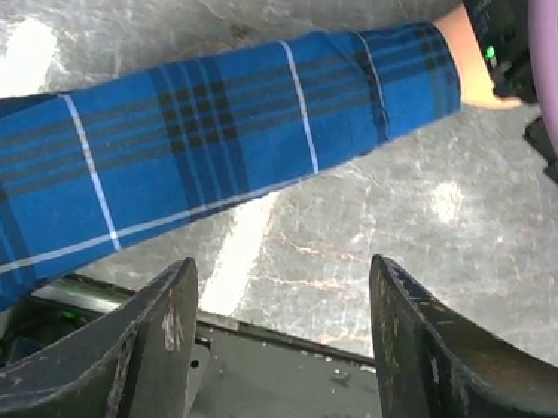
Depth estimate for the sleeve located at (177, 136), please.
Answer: The sleeve located at (177, 136) sits about 12.9 in away.
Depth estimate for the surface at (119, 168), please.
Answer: The surface at (119, 168) sits about 12.6 in away.
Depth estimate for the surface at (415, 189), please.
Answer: The surface at (415, 189) sits about 17.3 in away.
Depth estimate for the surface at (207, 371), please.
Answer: The surface at (207, 371) sits about 16.5 in away.
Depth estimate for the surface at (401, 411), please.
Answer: The surface at (401, 411) sits about 4.1 in away.
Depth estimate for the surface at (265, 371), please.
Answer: The surface at (265, 371) sits about 17.1 in away.
